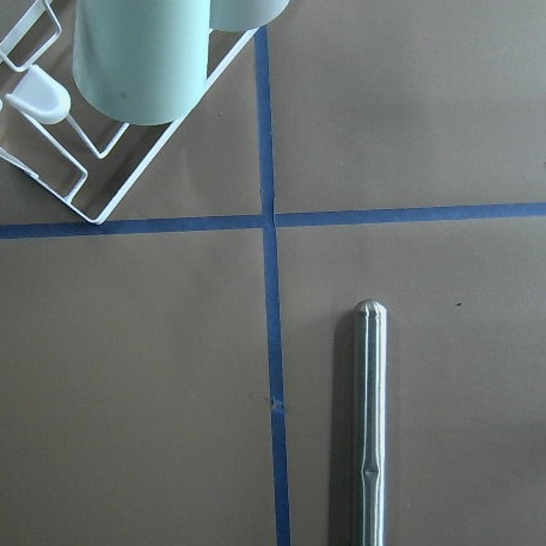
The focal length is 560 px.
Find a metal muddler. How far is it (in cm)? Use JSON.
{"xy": [373, 466], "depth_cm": 38.6}
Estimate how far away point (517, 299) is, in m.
0.41
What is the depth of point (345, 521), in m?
0.40
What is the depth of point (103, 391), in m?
0.40
